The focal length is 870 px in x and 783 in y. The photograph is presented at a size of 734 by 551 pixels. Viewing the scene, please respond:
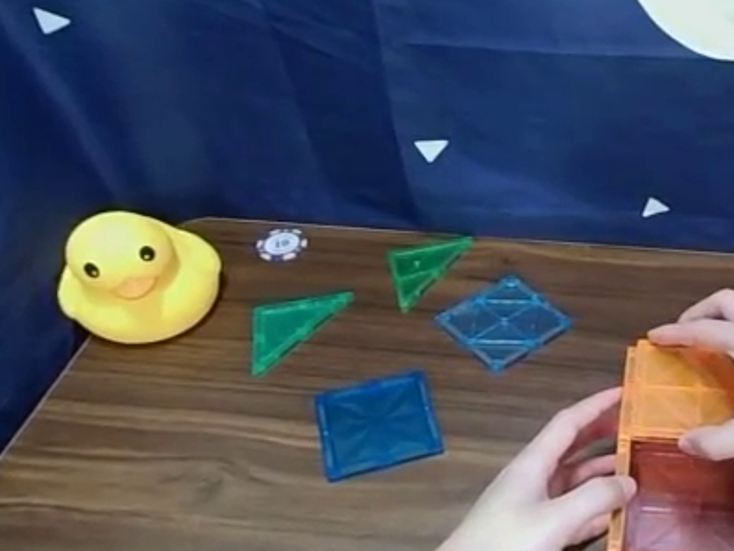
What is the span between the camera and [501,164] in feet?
2.166

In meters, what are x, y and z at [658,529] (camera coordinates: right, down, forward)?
(0.171, 0.171, 0.499)

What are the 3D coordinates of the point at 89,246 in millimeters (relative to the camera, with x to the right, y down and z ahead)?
(-180, -22, 661)

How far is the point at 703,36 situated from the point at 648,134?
100 mm

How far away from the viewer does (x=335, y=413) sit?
0.611 m

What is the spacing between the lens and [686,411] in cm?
46.4

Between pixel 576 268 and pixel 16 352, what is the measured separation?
409mm

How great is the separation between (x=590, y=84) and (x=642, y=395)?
0.239 meters

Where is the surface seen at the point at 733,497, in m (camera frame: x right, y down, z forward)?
(0.221, 0.152, 0.497)

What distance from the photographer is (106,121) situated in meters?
0.731

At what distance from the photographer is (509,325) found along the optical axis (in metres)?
0.644

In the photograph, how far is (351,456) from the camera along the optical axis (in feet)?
1.917

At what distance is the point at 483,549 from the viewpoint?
410 mm

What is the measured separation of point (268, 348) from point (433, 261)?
5.78 inches

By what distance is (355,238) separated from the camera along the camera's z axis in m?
0.772

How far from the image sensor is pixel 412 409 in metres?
0.600
